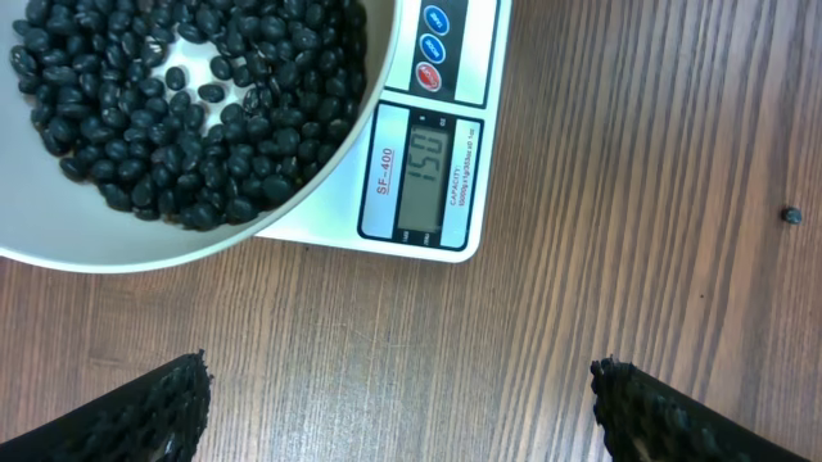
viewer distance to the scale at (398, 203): 0.203 meters
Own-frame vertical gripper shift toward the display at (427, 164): Up
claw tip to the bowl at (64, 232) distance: 0.126 meters
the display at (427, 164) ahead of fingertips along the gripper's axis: 0.128 meters
